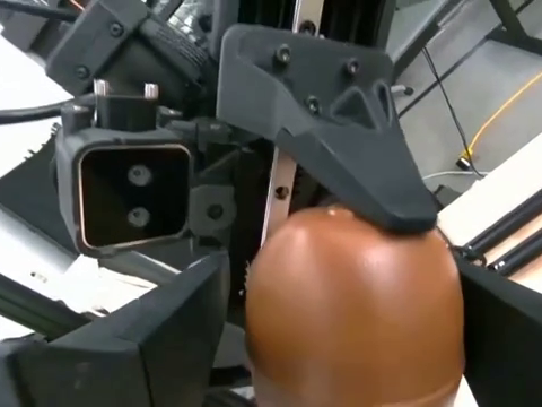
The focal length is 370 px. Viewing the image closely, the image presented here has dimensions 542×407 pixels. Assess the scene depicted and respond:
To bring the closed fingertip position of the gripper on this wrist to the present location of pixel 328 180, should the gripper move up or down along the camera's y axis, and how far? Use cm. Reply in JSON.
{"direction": "up", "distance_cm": 2.4}

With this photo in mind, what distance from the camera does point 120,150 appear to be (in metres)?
0.129

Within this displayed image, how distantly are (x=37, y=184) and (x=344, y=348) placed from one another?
3.288 m

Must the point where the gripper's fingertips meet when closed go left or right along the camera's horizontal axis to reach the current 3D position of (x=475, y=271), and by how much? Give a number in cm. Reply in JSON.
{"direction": "right", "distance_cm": 3.1}

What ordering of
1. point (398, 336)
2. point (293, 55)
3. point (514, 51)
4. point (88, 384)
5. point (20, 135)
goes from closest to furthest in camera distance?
point (88, 384) → point (398, 336) → point (293, 55) → point (514, 51) → point (20, 135)

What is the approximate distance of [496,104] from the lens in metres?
1.958

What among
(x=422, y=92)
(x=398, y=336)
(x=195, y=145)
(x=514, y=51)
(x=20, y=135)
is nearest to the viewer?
(x=398, y=336)

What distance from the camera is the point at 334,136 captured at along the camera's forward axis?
0.305ft

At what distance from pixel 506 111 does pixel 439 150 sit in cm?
39.5

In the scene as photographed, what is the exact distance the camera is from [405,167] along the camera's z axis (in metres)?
0.088

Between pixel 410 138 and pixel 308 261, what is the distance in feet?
8.326

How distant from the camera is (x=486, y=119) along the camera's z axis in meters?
1.945

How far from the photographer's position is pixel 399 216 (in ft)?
0.233

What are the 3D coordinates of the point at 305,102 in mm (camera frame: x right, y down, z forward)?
(11, -32, 116)

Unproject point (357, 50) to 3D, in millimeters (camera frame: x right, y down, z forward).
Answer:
(28, -50, 116)

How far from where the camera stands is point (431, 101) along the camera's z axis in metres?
2.492

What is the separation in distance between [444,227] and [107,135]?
59.9cm

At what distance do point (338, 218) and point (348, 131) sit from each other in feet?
0.091

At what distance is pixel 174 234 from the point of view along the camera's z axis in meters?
0.149

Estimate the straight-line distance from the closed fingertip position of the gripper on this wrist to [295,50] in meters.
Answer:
0.066

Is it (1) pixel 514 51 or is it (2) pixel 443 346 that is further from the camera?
(1) pixel 514 51

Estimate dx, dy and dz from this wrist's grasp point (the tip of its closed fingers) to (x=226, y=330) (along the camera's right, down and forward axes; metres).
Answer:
(-0.036, 0.031, 0.034)

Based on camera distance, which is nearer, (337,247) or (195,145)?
(337,247)

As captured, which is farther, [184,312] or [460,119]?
[460,119]

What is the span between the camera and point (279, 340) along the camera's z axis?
0.080 metres

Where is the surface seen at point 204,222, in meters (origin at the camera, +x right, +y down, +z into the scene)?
(-0.026, 0.008, 0.151)

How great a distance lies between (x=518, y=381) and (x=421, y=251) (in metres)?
0.030
